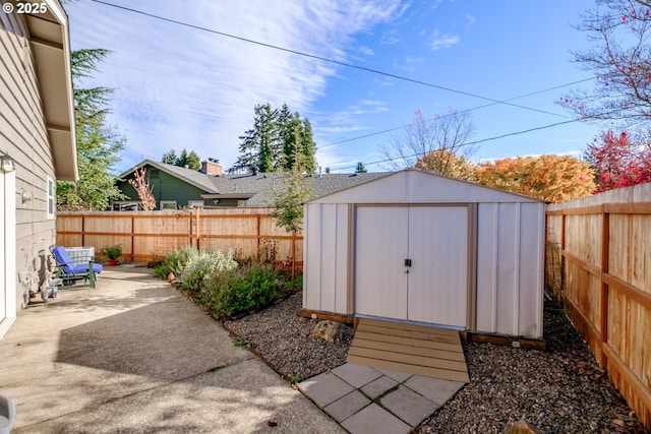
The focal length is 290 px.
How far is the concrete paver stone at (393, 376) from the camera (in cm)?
316.8
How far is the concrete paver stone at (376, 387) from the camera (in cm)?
294.1
